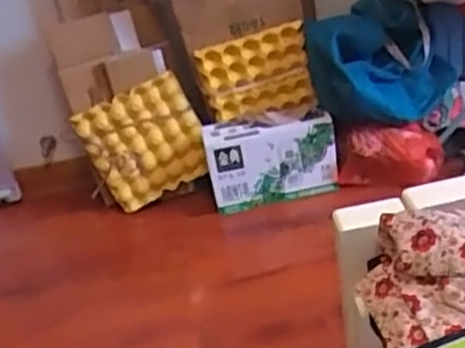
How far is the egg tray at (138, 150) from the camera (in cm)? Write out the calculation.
Endpoints: (94, 168), (196, 114)
True size ≈ 30.3 cm
Apparent size = √((196 - 94)² + (168 - 114)²) = 115 px
Focal length ≈ 690 px
Depth = focal length × true size / apparent size = 690 × 30.3 / 115 = 181.8 cm
